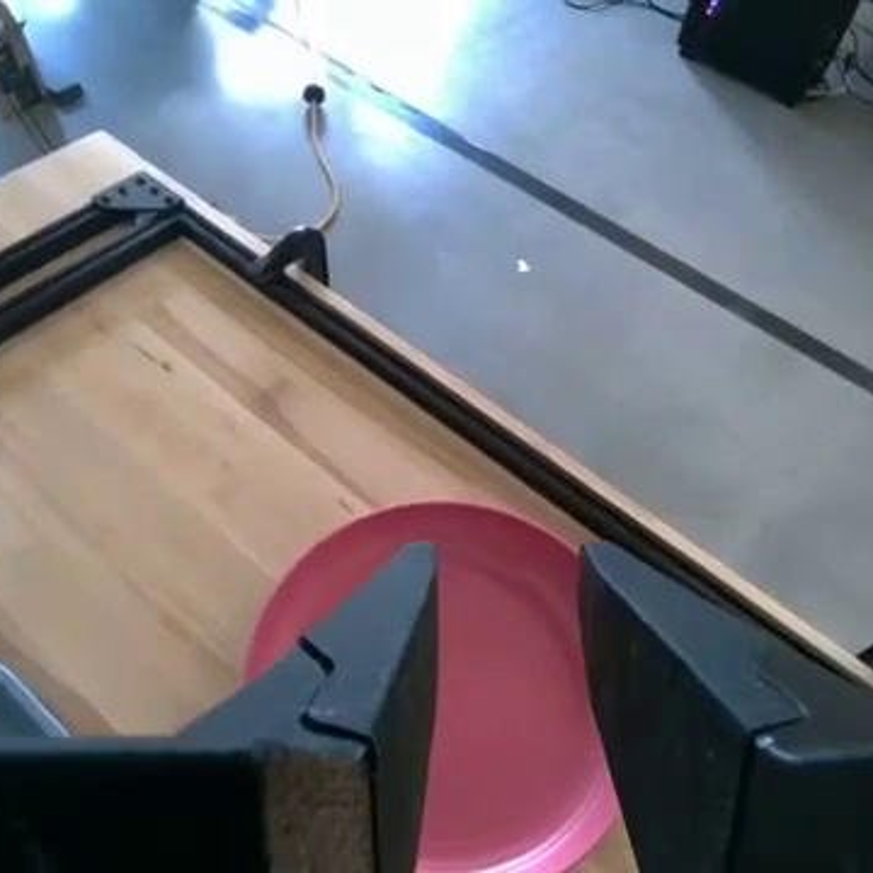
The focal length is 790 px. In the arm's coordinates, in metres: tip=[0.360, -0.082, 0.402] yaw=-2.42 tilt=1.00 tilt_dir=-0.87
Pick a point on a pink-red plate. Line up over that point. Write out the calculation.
Pink-red plate: at (517, 803)
Spot straight below the gripper: below the image
Gap right in the image ~ 0.051 m
Gap up in the image ~ 0.054 m
Image right, in the arm's axes = (cos(yaw), sin(yaw)) = (cos(-2.42), sin(-2.42)) = (-0.751, -0.661)
Image up, in the arm's axes = (-sin(yaw), cos(yaw)) = (0.661, -0.751)
Move = gap right * image right + gap up * image up = 0.051 * (-0.751, -0.661) + 0.054 * (0.661, -0.751) = (-0.003, -0.074) m
New position = tip + move = (0.360, -0.082) + (-0.003, -0.074) = (0.357, -0.156) m
Length of the move = sqrt((-0.003)**2 + (-0.074)**2) = 0.074 m
Lined up before the move (within 0.02 m)? 0.074 >= 0.02, so no
